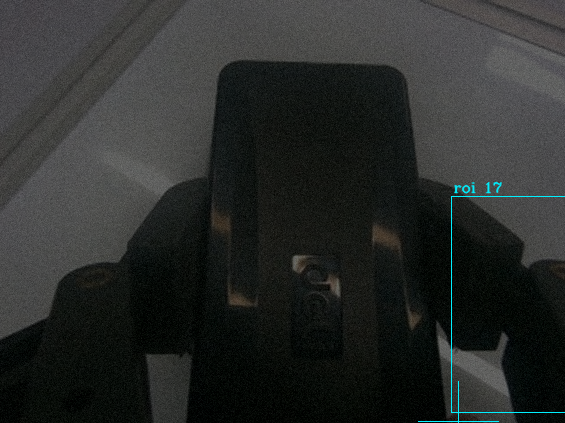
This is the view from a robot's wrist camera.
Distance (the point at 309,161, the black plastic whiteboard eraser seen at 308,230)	17 millimetres
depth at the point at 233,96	96 millimetres
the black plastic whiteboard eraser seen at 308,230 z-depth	83 millimetres
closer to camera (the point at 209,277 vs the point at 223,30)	the point at 209,277
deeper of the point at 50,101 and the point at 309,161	the point at 50,101
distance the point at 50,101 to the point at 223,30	69 millimetres
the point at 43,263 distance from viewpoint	115 millimetres
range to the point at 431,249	85 millimetres
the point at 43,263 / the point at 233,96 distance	78 millimetres
